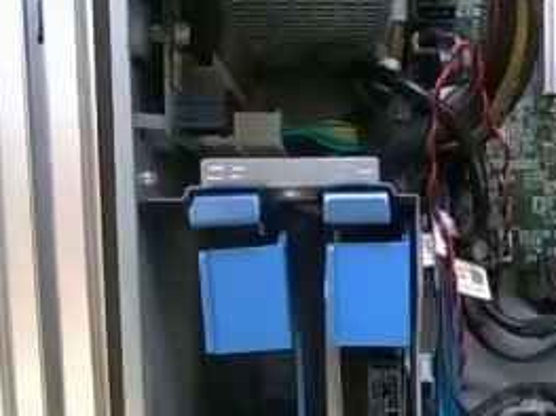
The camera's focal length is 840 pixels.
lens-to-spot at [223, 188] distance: 8.5 in.
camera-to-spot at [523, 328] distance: 13.1 in.
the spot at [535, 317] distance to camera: 13.4 in.
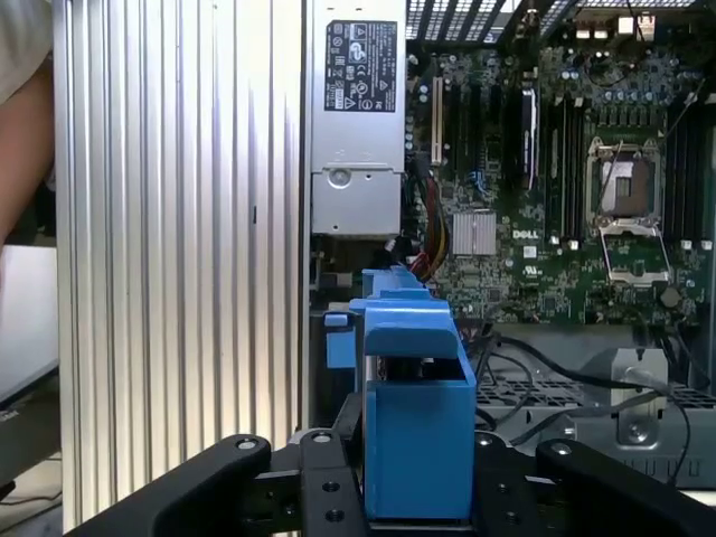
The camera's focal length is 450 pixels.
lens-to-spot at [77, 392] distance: 19.1 in.
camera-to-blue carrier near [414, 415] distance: 3.8 in.
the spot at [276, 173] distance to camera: 18.8 in.
